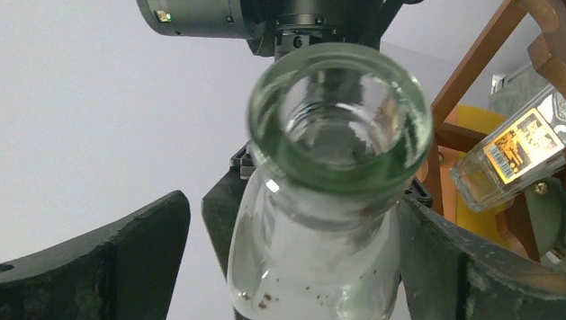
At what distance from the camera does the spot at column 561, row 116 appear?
12.8 inches
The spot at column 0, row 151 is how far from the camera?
24.9 inches
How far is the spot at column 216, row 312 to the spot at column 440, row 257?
24.1 inches
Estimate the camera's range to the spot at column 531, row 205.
18.8 inches
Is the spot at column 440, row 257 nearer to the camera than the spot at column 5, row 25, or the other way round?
the spot at column 440, row 257
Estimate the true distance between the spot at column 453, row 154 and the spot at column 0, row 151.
26.8 inches
